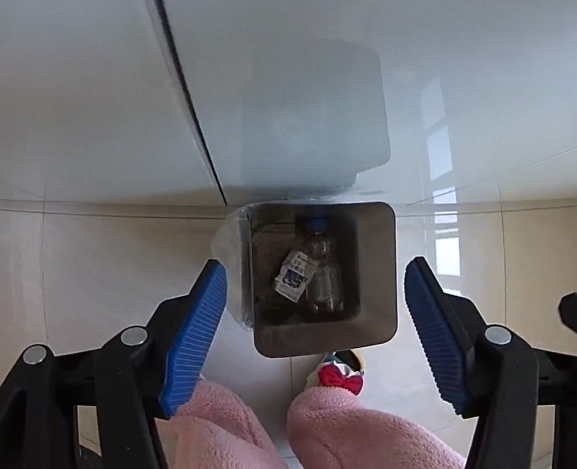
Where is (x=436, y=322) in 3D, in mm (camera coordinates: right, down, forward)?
(38, 25, 88)

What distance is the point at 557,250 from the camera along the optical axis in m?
0.861

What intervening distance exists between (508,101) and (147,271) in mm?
728

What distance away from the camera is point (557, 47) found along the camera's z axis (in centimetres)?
10.2

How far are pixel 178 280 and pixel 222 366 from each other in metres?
0.201

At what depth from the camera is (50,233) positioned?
716mm

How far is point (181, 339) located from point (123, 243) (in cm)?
72.6

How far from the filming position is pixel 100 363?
0.237ft

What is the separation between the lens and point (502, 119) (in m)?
0.204

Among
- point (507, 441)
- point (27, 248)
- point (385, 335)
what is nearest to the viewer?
point (507, 441)

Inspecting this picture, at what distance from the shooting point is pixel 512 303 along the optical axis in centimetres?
83.2

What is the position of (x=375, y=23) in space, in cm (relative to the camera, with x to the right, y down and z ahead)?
(3.0, -7.3, 10.7)

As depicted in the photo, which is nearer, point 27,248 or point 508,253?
point 27,248

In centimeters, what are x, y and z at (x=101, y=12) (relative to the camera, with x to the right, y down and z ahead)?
(-6.8, -7.3, 9.5)

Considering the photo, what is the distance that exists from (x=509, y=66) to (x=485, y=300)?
2.747 feet

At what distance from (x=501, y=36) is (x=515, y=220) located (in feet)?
2.985

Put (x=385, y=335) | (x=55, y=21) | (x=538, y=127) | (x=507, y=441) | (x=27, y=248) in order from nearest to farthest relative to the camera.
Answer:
(x=507, y=441), (x=55, y=21), (x=538, y=127), (x=385, y=335), (x=27, y=248)

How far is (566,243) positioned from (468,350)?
1.130m

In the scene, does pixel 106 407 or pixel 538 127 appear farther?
pixel 538 127

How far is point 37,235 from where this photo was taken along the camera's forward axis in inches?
28.08

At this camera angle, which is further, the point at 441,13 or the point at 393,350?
the point at 393,350

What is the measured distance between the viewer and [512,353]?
0.223 feet

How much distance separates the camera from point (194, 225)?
0.747 m
